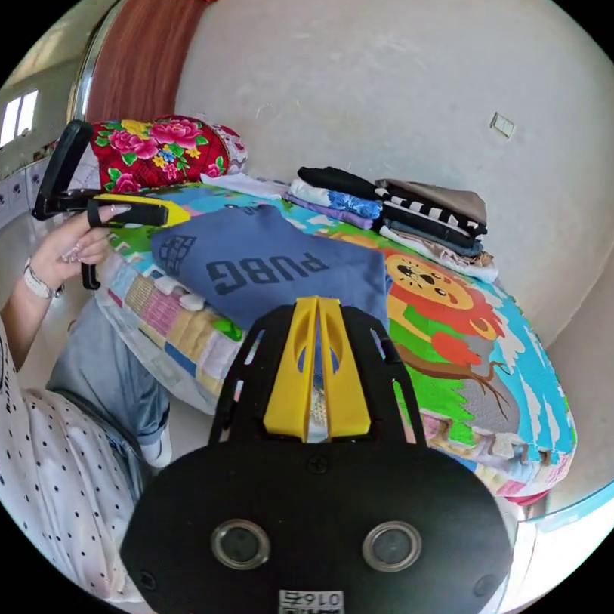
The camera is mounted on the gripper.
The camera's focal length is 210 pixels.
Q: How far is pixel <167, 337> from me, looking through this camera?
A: About 31.3 centimeters
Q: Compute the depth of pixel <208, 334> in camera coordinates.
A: About 29.9 centimeters
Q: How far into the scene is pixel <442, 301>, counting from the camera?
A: About 46.2 centimeters
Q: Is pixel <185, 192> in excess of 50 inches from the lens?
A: No
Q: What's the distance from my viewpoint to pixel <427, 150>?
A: About 80.3 centimeters
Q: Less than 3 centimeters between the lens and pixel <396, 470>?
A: No
